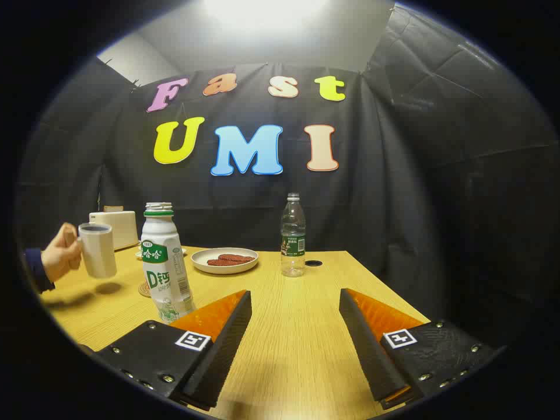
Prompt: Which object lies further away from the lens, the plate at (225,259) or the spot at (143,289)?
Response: The plate

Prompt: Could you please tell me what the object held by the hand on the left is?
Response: A mug

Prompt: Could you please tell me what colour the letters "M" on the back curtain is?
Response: Blue

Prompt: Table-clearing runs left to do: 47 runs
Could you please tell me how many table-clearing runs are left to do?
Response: There are 47 runs left to do.

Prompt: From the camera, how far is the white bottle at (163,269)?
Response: 17.5 cm

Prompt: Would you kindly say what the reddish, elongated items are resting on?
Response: A round, light-coloured plate

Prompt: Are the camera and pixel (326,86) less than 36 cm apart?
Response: Nope

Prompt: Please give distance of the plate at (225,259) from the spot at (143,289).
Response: 27.4 cm

